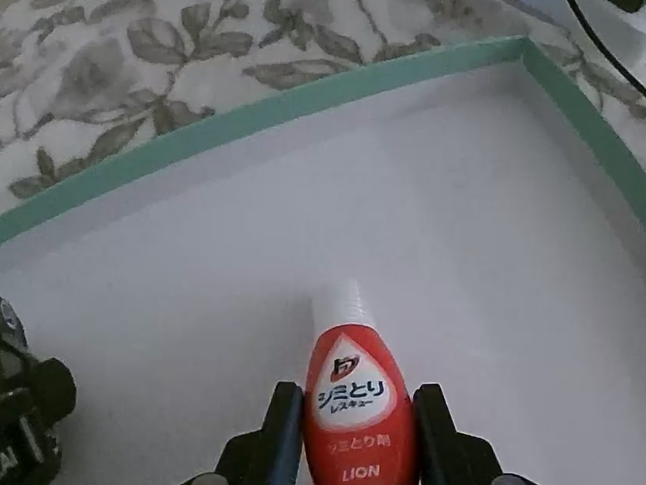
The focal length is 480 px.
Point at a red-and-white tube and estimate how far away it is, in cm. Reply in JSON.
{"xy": [358, 408], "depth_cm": 10.7}
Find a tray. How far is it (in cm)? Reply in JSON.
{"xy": [521, 265], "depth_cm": 16.2}
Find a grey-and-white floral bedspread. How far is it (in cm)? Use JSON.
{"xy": [165, 34], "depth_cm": 23.4}
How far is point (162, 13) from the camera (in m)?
0.257
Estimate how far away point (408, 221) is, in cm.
17.3
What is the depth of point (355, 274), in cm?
16.6
